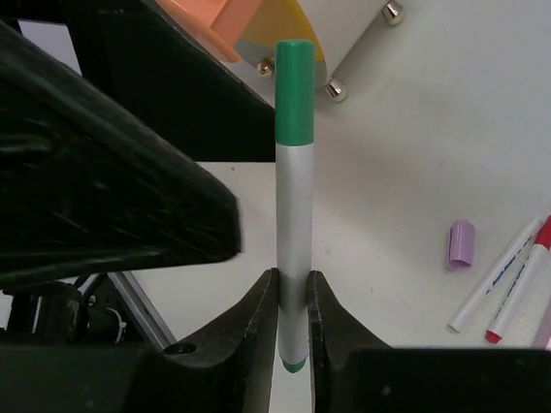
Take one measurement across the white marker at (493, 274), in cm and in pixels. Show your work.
True span ~ 12.4 cm
Endpoints: (452, 329), (537, 218)
Span in pixels = sqrt((537 - 452)**2 + (329 - 218)**2) = 140 px
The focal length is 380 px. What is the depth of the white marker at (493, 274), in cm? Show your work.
Distance from the camera = focal length * true span / span in pixels = 380 * 12.4 / 140 = 33.7 cm
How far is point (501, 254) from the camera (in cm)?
33.8
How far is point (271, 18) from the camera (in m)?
0.37
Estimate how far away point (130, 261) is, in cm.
7.5
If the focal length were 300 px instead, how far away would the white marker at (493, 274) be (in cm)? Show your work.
Distance from the camera = focal length * true span / span in pixels = 300 * 12.4 / 140 = 26.6 cm
